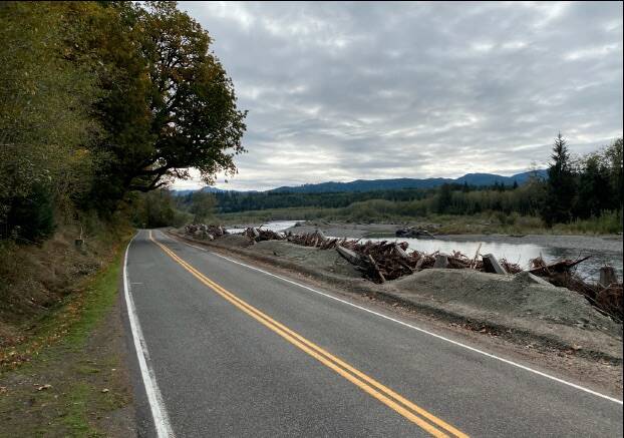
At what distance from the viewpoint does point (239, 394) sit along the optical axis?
5914mm

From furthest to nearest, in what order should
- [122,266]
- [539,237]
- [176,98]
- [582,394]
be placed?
1. [539,237]
2. [176,98]
3. [122,266]
4. [582,394]

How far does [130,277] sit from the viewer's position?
55.7 ft

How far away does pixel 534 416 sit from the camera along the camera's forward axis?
548 centimetres

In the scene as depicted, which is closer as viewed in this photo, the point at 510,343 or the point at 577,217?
the point at 510,343

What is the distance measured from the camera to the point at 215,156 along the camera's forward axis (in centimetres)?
3428

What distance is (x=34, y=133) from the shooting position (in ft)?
30.5

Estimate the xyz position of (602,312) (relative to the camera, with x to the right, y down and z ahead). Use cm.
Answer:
(755, 242, 1088)

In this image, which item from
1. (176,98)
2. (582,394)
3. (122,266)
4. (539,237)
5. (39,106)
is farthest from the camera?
(539,237)

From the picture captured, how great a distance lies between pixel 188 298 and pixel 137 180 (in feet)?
110

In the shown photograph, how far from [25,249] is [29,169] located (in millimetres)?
7849

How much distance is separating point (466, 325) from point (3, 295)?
12800 mm

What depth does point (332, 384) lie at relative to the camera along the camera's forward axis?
249 inches

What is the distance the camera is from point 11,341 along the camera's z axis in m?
9.18

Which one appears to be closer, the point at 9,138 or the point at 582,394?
the point at 582,394

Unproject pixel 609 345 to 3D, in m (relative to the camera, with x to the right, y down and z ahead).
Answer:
(6.11, 2.60, 8.60)

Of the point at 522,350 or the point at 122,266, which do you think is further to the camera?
the point at 122,266

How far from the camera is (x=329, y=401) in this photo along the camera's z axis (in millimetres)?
5746

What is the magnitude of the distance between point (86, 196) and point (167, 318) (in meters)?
22.5

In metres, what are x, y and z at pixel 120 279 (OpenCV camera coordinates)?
(-7.54, 2.37, 16.50)

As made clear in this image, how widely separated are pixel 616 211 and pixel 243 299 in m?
55.5

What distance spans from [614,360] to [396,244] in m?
11.4

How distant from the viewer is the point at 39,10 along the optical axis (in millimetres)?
4566
